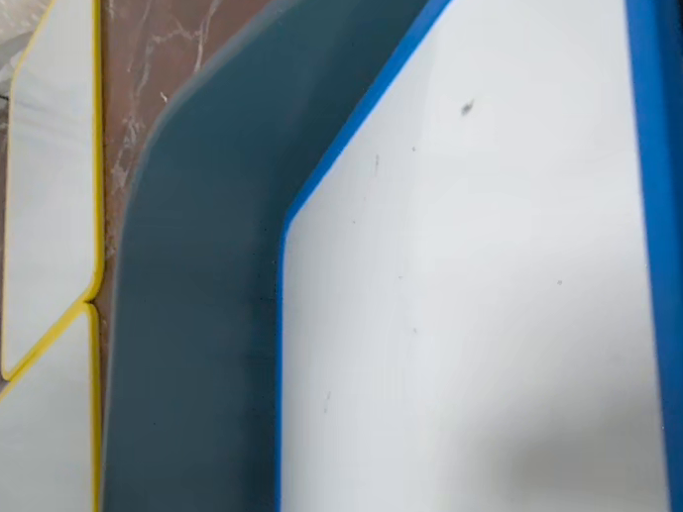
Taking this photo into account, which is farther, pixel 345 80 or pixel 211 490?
pixel 211 490

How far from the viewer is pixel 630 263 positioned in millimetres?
86

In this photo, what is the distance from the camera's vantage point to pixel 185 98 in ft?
0.79

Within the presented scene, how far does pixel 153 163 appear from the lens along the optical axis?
25.7 cm

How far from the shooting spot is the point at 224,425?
0.26 meters

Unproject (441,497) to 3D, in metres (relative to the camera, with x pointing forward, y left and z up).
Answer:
(0.134, -0.021, -0.047)

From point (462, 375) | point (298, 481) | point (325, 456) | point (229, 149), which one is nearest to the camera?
point (462, 375)

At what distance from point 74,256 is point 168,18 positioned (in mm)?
173

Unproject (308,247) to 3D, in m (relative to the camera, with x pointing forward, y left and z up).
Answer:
(0.241, 0.009, 0.002)

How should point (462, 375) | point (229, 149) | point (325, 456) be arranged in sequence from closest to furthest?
1. point (462, 375)
2. point (325, 456)
3. point (229, 149)

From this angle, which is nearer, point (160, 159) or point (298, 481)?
point (298, 481)

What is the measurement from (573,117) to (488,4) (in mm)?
41

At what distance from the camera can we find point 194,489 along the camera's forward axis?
25.1 centimetres

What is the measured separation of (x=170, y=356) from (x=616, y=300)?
0.20 m

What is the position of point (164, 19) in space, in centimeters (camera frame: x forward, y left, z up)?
(47.8, 10.6, 13.8)

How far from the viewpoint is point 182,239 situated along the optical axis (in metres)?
0.27

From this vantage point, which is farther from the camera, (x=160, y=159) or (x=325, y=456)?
(x=160, y=159)

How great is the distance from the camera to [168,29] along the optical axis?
471 millimetres

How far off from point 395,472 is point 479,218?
0.06 meters

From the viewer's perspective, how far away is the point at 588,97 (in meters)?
0.10

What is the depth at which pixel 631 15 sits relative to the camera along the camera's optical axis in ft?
0.30

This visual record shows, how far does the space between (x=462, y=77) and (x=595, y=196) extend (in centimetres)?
5.5

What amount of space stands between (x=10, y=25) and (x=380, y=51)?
2.100ft
